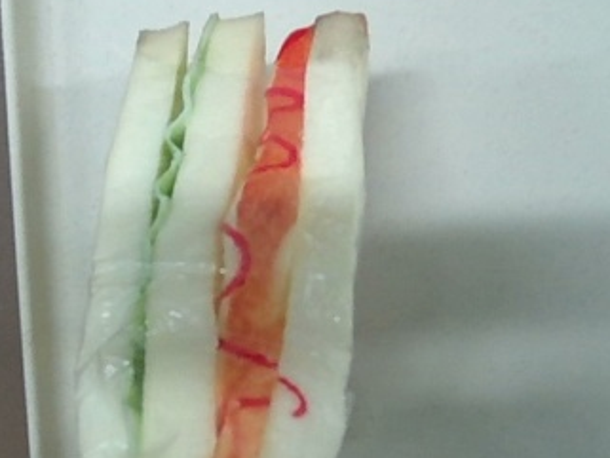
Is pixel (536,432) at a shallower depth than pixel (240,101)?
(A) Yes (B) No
B
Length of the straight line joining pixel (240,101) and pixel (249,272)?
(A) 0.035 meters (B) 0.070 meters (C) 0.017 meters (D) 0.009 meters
A
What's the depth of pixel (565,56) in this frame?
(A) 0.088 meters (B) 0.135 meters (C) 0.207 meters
C
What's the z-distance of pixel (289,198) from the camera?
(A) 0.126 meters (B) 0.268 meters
A
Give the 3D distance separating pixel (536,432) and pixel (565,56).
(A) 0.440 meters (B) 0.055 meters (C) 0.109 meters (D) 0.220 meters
C
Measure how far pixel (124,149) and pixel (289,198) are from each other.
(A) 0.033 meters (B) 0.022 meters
A
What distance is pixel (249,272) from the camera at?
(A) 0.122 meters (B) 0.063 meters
A
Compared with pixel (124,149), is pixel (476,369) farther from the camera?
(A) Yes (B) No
A
